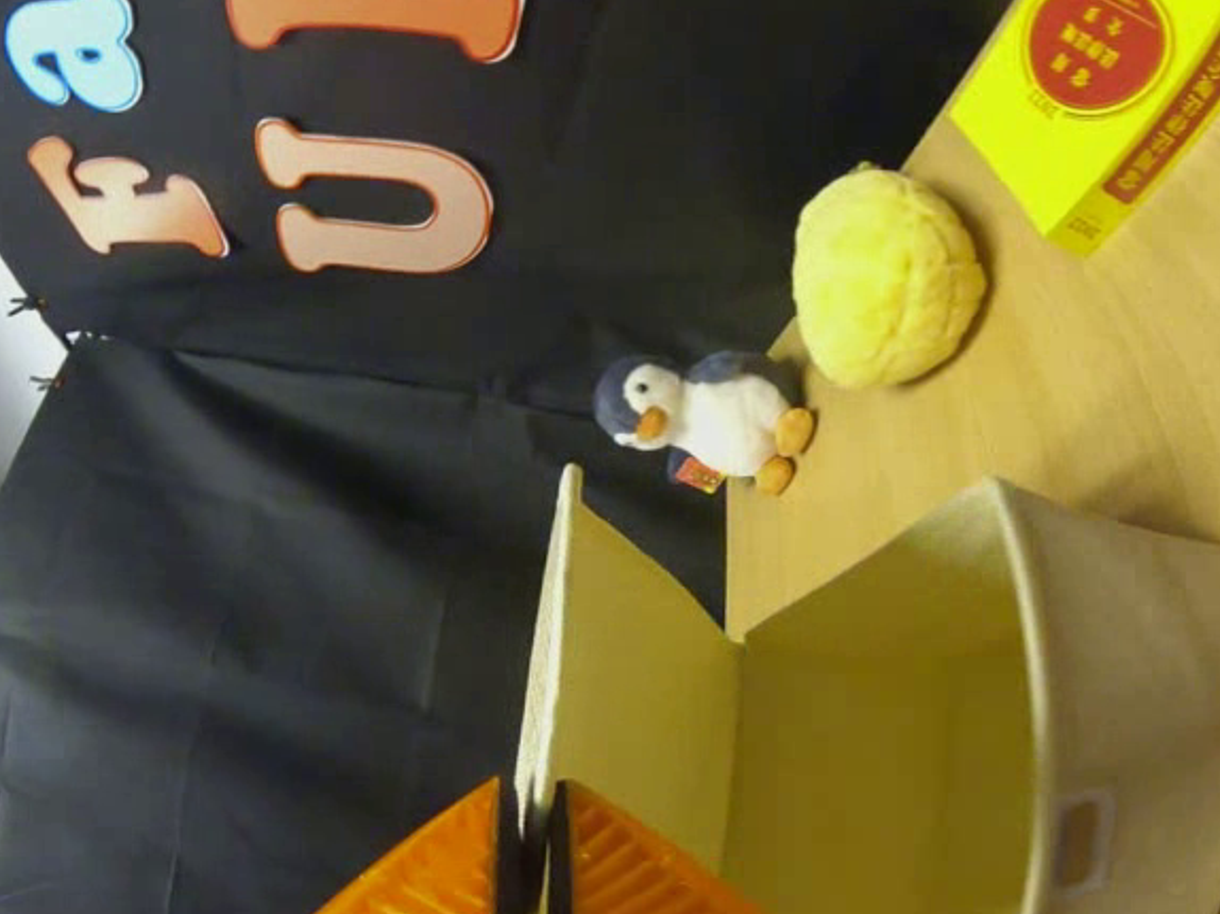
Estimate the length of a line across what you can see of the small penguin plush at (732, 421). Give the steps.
Physical size ≈ 22.2 cm
Endpoints: (593, 412), (813, 427)
Size in pixels = sqrt((813 - 593)^2 + (427 - 412)^2) = 221 px
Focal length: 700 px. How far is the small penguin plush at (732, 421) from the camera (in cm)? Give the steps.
Distance from the camera = focal length * physical size / size in pixels = 700 * 22.2 / 221 = 70.3 cm
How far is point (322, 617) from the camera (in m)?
1.03
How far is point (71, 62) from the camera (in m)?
0.56
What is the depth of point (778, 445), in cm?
66.7
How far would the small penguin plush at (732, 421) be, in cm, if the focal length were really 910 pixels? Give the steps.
Distance from the camera = focal length * physical size / size in pixels = 910 * 22.2 / 221 = 91.4 cm
